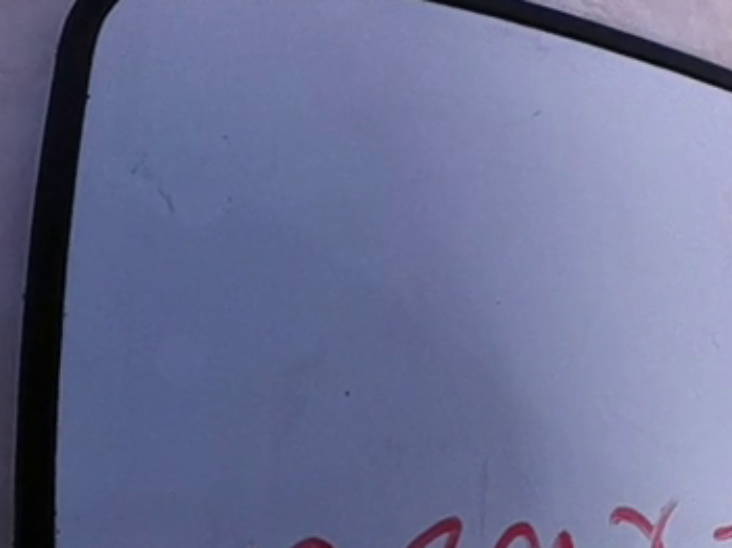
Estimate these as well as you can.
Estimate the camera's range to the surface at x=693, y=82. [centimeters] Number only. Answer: 15.9
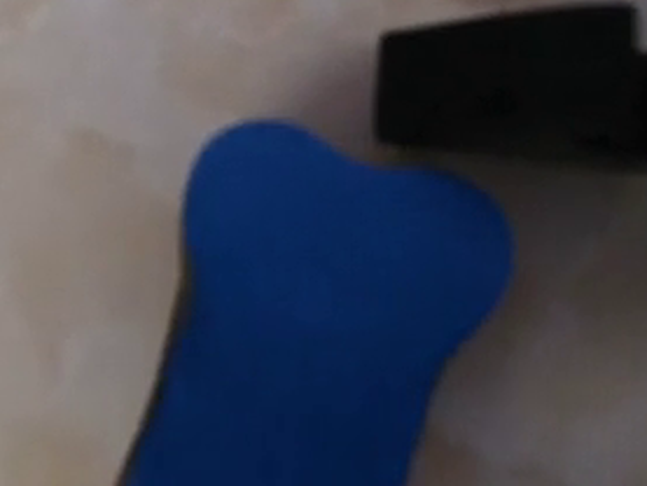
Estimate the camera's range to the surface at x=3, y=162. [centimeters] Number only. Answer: 14.9
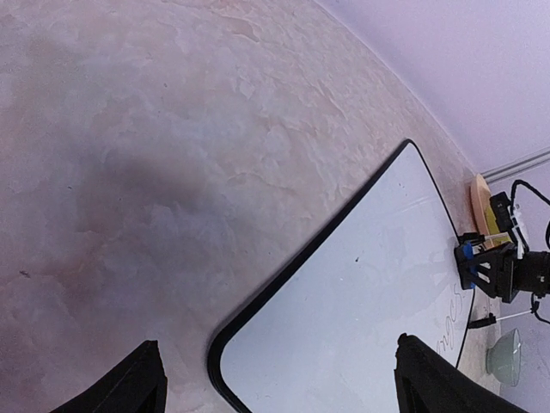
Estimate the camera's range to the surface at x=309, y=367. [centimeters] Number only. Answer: 19.2
